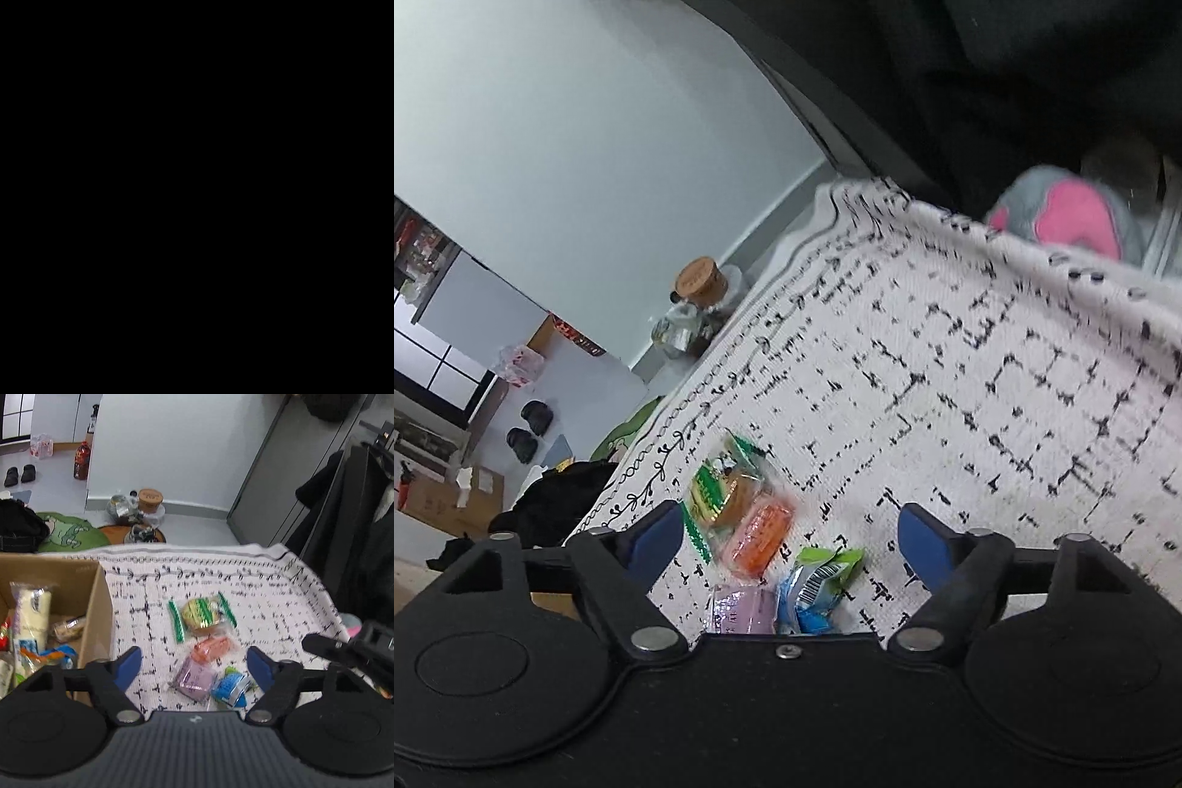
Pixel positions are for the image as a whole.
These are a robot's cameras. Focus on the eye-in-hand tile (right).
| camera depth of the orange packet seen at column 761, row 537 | 26.6 centimetres |
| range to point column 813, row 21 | 20.9 centimetres |
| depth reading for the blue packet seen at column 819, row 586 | 21.6 centimetres |
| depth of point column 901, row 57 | 21.2 centimetres |
